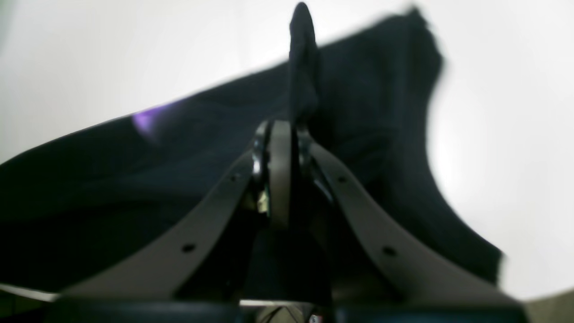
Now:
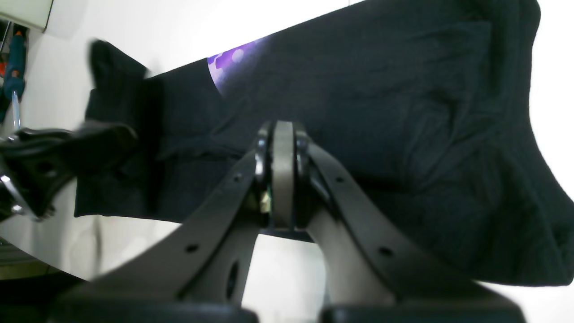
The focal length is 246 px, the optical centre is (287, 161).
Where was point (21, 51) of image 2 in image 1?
out of view
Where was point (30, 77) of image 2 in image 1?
out of view
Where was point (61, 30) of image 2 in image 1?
out of view
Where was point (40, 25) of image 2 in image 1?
out of view
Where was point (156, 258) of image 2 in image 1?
on the gripper
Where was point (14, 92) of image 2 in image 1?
out of view
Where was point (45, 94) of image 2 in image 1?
out of view
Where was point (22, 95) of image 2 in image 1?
out of view
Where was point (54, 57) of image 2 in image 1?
out of view
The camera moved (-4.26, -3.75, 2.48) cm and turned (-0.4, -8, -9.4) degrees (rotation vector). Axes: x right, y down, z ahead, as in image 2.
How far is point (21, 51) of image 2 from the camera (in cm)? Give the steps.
Same point in image 1: out of view, so can't triangulate
Estimated depth ~ 51.7 cm
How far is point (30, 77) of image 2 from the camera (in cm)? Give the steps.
Same point in image 1: out of view, so can't triangulate
Estimated depth ~ 49.5 cm
